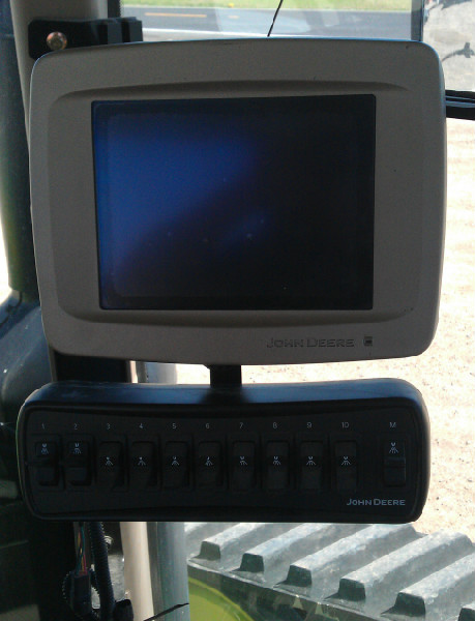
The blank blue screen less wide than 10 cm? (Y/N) N.
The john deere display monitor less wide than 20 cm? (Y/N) N.
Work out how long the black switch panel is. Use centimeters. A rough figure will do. 32
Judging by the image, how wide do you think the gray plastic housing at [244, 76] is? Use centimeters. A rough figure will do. 31
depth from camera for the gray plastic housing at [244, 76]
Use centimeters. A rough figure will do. 95
